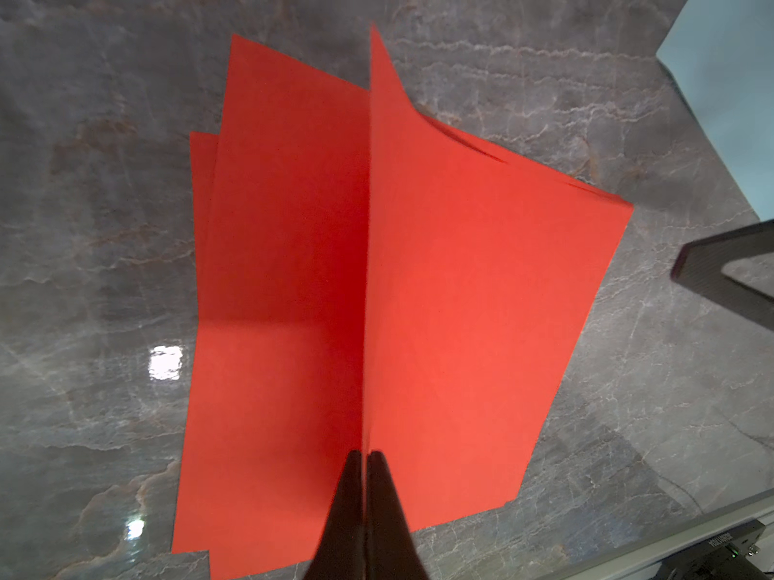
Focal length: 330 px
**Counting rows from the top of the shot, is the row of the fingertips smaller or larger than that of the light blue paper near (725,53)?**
larger

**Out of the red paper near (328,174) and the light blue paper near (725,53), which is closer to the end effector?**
the red paper

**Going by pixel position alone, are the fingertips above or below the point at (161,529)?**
above

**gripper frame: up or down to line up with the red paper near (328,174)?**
up

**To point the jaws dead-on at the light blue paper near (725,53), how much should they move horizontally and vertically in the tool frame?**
173 mm to the right, then 111 mm up

